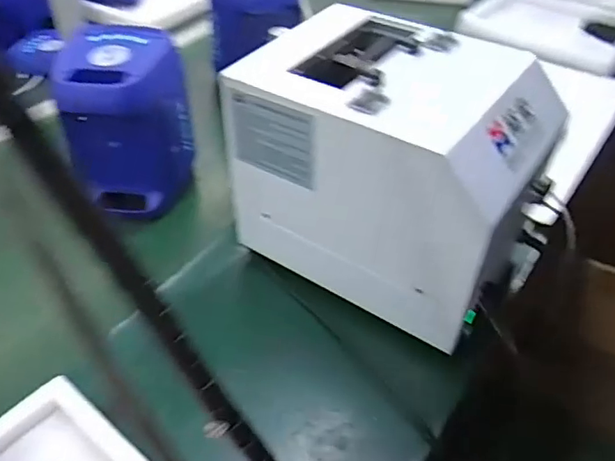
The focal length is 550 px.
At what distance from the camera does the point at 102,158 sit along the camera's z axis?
0.808m

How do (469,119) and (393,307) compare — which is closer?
(469,119)

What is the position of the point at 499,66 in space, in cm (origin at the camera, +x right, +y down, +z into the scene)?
(21.8, -18.7, 64.3)

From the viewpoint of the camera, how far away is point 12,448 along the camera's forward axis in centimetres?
53.7

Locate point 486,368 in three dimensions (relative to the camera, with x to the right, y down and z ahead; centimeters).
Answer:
(26.8, 20.8, 83.8)

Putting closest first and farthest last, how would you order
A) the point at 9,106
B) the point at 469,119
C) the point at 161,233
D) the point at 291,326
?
the point at 9,106
the point at 469,119
the point at 291,326
the point at 161,233

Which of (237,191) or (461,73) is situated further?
(237,191)

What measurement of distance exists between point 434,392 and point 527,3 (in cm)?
124.4

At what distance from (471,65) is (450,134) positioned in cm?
13.9

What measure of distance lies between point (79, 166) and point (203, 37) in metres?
0.696

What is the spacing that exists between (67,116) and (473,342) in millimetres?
626

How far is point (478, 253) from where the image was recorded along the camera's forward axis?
1.796ft

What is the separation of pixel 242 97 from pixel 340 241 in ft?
0.679

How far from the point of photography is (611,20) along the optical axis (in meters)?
1.391

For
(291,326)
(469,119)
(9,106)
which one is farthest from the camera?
(291,326)

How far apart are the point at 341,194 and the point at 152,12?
1037 millimetres

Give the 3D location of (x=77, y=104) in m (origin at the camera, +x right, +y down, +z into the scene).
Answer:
(-0.314, -0.173, 0.736)

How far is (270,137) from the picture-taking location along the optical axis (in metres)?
0.630

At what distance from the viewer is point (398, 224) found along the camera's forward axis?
603mm

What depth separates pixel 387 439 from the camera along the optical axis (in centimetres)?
60.4

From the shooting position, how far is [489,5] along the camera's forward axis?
1.483m

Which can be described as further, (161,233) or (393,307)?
(161,233)

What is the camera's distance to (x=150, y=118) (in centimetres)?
78.6
